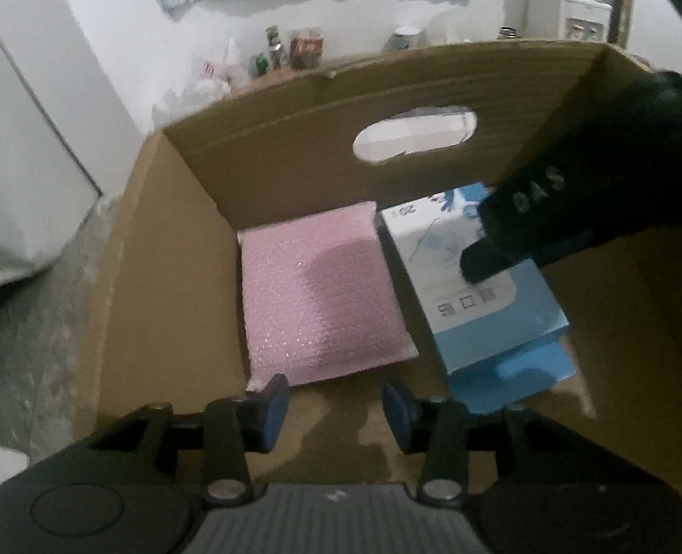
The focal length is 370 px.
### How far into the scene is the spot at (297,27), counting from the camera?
Roughly 1154 mm from the viewpoint.

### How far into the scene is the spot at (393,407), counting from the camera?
Roughly 107 mm from the viewpoint.

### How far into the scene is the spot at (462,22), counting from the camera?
Roughly 1137 mm from the viewpoint.

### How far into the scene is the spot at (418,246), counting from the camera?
Roughly 213 mm from the viewpoint.

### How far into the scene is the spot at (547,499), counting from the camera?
Roughly 48 mm from the viewpoint.

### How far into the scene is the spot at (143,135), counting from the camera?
Roughly 922 mm from the viewpoint.

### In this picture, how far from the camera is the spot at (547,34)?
It's about 974 mm away.

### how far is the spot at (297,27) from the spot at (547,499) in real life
They're about 1503 mm apart.

